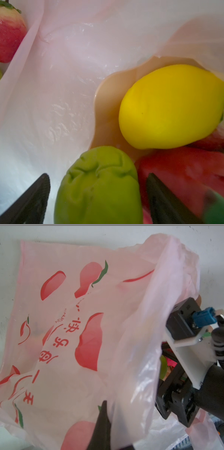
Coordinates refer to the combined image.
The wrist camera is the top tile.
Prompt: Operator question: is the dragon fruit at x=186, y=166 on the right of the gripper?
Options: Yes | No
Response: Yes

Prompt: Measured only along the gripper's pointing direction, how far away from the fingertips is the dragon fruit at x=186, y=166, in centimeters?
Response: 0.6 cm

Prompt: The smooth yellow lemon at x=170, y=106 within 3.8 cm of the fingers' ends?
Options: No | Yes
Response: No

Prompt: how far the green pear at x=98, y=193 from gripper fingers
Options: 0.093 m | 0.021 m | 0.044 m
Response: 0.021 m

